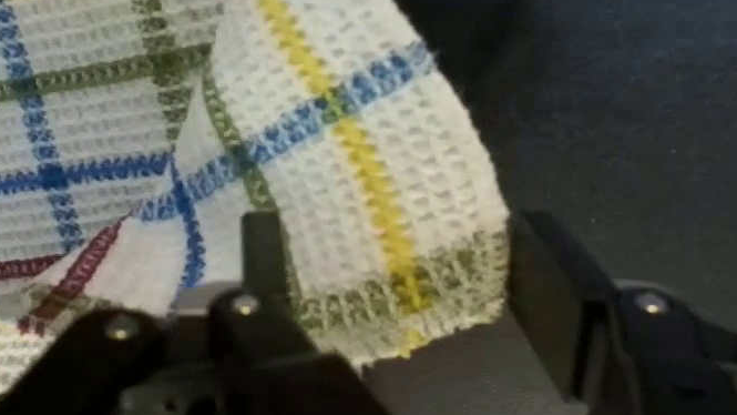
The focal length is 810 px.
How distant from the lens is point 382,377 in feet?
0.840

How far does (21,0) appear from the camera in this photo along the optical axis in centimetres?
20.5

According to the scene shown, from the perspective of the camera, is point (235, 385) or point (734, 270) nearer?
point (235, 385)

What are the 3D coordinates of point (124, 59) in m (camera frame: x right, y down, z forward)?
(-0.065, -0.040, 0.209)

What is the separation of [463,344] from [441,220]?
0.090 meters

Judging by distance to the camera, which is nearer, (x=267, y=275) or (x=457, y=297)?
(x=267, y=275)

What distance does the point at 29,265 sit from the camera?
0.231 m

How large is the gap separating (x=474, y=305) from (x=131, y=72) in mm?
109

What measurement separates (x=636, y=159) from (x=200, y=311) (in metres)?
0.137

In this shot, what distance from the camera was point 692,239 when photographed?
0.232 m

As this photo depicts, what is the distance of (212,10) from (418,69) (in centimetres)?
6.4

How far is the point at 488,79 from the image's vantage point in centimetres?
21.8

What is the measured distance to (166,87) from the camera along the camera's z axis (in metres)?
0.211

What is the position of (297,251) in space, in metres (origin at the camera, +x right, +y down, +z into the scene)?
(-0.015, 0.009, 0.174)

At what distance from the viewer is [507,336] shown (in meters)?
0.248

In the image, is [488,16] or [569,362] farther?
[488,16]

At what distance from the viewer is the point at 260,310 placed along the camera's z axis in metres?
0.124
